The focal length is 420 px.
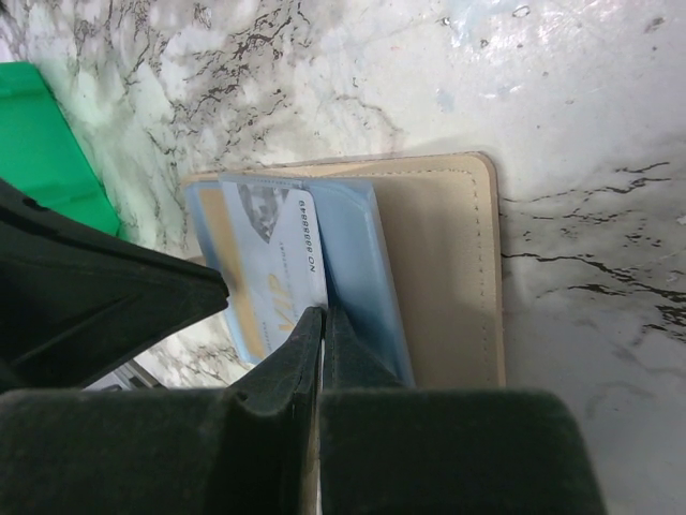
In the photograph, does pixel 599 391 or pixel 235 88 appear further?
pixel 235 88

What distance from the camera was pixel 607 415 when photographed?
94mm

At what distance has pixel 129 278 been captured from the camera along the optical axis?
16.4 cm

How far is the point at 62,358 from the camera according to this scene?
164mm

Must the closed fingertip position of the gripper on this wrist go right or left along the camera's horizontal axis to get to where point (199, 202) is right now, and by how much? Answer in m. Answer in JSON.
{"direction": "left", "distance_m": 0.060}

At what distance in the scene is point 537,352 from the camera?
100 mm

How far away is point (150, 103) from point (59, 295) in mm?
102

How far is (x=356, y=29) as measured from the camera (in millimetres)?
102

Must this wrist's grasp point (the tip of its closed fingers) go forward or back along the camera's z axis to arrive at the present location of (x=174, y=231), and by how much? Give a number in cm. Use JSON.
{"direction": "forward", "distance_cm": 9.7}

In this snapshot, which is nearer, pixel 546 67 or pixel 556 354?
pixel 546 67

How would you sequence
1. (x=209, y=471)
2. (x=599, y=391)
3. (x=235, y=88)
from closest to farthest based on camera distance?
(x=209, y=471)
(x=599, y=391)
(x=235, y=88)

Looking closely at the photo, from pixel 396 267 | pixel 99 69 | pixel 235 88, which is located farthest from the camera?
pixel 99 69

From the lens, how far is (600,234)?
8.0 centimetres

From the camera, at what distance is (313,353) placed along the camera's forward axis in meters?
0.099

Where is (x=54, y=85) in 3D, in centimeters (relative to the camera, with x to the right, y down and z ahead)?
(-21.8, -13.1, 31.1)

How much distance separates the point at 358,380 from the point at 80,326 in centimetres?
13.0

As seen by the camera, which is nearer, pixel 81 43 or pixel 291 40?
pixel 291 40

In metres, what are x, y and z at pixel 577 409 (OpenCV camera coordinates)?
(0.055, 0.035, 0.099)

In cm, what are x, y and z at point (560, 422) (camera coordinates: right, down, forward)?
(1.7, 1.3, 3.2)

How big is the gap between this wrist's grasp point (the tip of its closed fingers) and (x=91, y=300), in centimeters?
9.3

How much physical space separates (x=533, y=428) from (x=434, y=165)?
0.076 m

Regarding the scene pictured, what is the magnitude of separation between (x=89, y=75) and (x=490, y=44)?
10.11 inches

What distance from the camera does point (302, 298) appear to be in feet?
0.507

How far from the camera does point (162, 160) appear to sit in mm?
219

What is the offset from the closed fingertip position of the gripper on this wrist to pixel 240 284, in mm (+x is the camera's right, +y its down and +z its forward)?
(-41, -8, 41)

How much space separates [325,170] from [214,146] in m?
0.068
